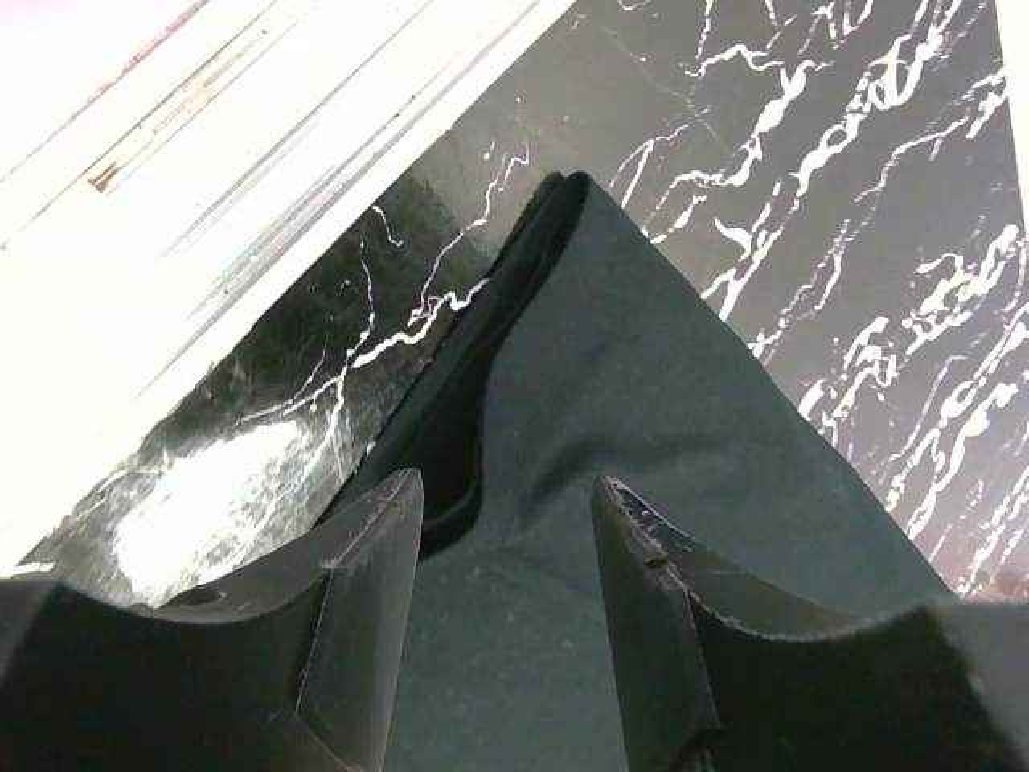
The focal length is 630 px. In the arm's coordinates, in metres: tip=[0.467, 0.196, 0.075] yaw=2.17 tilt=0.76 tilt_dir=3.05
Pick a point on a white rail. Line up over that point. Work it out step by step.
White rail: at (195, 179)
Spot straight below the gripper: (413, 404)
Offset right in the picture: about -0.053 m
Offset up in the picture: about 0.066 m
Picture right, in the arm's axes = (cos(yaw), sin(yaw)) = (cos(2.17), sin(2.17)) = (-0.564, 0.826)
Picture up, in the arm's axes = (-sin(yaw), cos(yaw)) = (-0.826, -0.564)
Move = offset right * picture right + offset up * picture up = -0.053 * (-0.564, 0.826) + 0.066 * (-0.826, -0.564) = (-0.025, -0.081) m
New position = tip + move = (0.467, 0.196) + (-0.025, -0.081) = (0.442, 0.115) m
Length of the move = sqrt((-0.025)^2 + (-0.081)^2) = 0.085 m
Lined up already (within 0.02 m)? 0.085 >= 0.02, so no
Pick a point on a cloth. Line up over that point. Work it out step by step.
Cloth: at (643, 388)
Spot straight below the gripper: (413, 404)
Offset right in the picture: about 0.090 m
Offset up in the picture: about -0.007 m (measured parallel to the ground, though from here the point appears above the landing spot)
Picture right, in the arm's axes = (cos(yaw), sin(yaw)) = (cos(2.17), sin(2.17)) = (-0.564, 0.826)
Picture up, in the arm's axes = (-sin(yaw), cos(yaw)) = (-0.826, -0.564)
Move = offset right * picture right + offset up * picture up = 0.090 * (-0.564, 0.826) + (-0.007) * (-0.826, -0.564) = (-0.045, 0.078) m
New position = tip + move = (0.467, 0.196) + (-0.045, 0.078) = (0.422, 0.274) m
Length of the move = sqrt((-0.045)^2 + 0.078^2) = 0.090 m
Lined up already (within 0.02 m)? 0.090 >= 0.02, so no
